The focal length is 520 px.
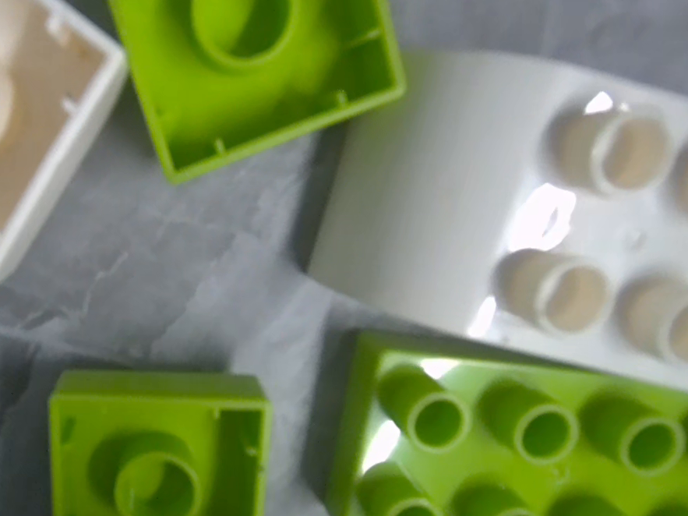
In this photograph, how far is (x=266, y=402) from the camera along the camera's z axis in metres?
0.073

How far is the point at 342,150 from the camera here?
85 mm

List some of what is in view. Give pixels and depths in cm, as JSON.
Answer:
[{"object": "small green brick", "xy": [159, 464], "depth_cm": 7.6}]

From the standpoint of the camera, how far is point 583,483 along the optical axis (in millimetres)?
99

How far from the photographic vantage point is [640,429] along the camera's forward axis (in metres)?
0.098

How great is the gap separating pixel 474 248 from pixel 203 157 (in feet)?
0.118

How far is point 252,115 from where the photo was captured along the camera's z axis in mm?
72

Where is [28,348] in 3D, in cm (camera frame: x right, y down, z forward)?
(-5.0, 1.4, 7.3)

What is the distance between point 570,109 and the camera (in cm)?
7.4

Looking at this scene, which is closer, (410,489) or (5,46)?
(5,46)

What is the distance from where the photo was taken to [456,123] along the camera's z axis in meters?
0.073

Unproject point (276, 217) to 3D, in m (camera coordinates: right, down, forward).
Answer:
(-0.011, -0.006, 0.083)

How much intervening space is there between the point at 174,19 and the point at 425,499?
73 mm

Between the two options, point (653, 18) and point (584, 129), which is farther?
point (653, 18)

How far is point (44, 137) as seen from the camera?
2.08 inches

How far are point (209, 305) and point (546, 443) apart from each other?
54mm

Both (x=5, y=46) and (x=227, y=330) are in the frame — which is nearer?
(x=5, y=46)

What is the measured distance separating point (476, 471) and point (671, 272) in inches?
1.44
